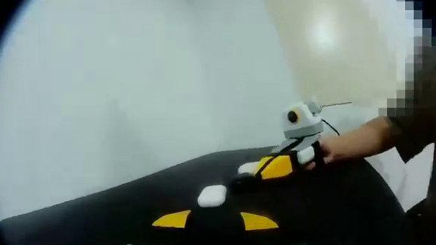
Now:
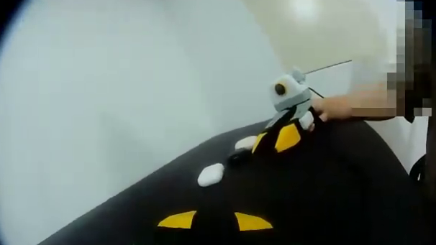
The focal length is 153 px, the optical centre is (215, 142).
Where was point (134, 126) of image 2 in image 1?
[139, 125]
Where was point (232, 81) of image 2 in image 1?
[245, 101]
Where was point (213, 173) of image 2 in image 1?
[215, 195]
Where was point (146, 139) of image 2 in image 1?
[148, 140]
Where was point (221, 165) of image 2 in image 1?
[224, 188]
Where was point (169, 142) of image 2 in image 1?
[170, 149]
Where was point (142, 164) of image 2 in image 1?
[139, 165]
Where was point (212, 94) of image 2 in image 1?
[222, 110]
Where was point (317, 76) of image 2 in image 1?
[331, 111]
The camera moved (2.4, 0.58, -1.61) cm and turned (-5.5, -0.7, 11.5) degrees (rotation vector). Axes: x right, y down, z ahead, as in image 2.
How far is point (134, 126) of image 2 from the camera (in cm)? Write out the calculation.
In image 1: (139, 125)
Lens distortion: too large to triangulate
Depth ≈ 57.0 cm
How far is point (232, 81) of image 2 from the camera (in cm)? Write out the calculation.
In image 1: (245, 101)
Lens distortion: small
Without the rotation = (245, 101) rotated by (5.5, 0.7, -11.5) degrees = (237, 79)
Disparity in x = 237 - 232 = 5 px, too small to triangulate
Depth ≈ 75.3 cm
